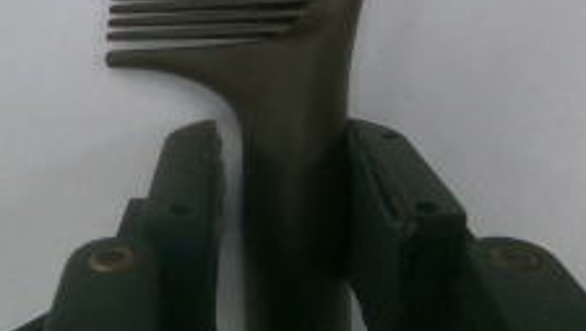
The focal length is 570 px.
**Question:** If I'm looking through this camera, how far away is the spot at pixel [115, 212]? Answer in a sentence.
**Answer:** Its depth is about 0.107 m.

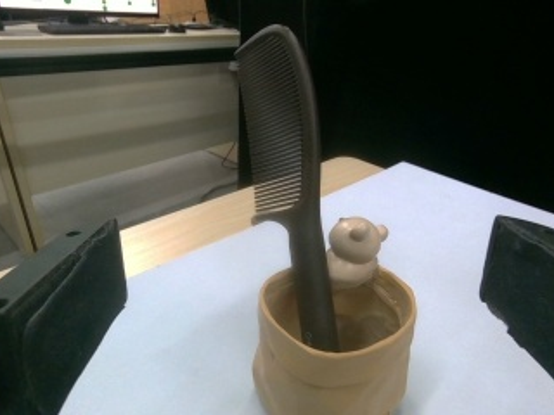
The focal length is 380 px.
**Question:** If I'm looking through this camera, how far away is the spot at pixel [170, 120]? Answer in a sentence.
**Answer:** Its depth is about 1.481 m.

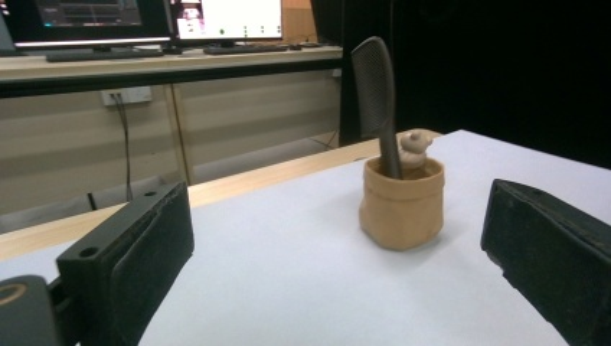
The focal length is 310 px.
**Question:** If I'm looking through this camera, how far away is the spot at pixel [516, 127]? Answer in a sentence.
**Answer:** Its depth is about 0.953 m.

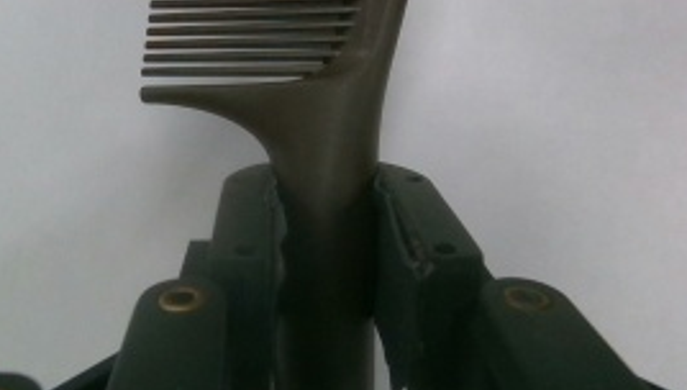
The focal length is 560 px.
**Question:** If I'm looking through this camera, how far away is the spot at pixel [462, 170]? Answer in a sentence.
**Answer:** Its depth is about 0.157 m.

